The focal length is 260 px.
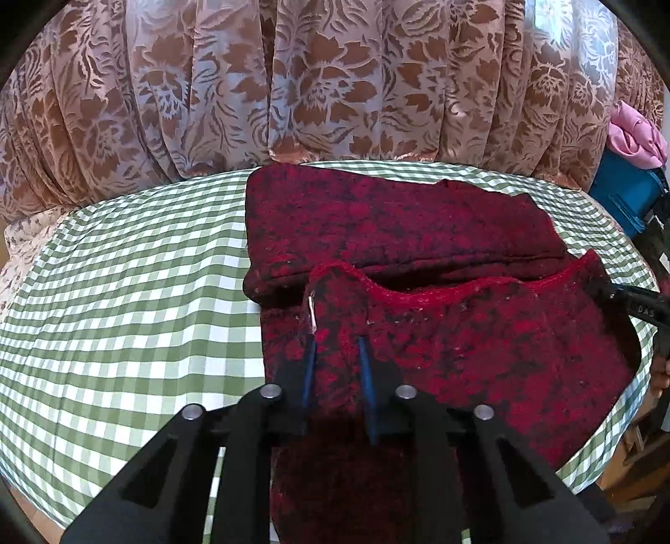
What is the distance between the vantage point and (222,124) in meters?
0.358

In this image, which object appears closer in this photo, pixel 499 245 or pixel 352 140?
pixel 499 245

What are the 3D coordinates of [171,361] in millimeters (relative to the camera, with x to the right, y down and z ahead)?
(-127, 63, 165)

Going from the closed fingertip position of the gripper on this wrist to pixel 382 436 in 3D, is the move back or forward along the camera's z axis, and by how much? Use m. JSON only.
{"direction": "back", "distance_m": 0.068}

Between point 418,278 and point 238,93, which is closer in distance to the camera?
point 418,278

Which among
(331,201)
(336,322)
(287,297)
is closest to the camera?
(336,322)

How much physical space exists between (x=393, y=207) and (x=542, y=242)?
0.650ft

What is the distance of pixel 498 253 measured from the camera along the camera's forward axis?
20.9 cm

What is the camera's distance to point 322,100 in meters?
0.378

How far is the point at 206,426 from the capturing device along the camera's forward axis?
6.1 cm

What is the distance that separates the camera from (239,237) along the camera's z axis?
271mm

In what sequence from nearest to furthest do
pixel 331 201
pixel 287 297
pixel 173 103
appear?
pixel 287 297
pixel 331 201
pixel 173 103

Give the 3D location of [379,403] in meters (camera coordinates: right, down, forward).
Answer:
(0.014, 0.039, 0.074)

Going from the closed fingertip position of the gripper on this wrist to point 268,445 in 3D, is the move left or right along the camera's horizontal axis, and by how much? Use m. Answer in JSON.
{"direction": "left", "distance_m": 0.018}

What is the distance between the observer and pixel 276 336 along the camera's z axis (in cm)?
17.5

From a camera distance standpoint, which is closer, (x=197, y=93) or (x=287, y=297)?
(x=287, y=297)

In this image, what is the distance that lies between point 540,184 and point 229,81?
752mm

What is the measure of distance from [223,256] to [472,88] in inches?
20.37

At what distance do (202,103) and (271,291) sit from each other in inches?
14.59

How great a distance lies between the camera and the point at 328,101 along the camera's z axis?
0.379m

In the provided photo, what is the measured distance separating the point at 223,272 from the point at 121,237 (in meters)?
0.223

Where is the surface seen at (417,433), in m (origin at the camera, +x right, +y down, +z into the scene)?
(0.023, 0.042, 0.058)

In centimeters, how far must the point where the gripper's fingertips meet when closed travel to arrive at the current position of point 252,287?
8.1

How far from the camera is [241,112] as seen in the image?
0.348 metres

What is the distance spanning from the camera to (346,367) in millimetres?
112

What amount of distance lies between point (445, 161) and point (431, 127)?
9.2 centimetres

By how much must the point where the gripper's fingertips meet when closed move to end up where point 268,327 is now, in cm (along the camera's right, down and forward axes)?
(-4.8, 0.0, 5.1)
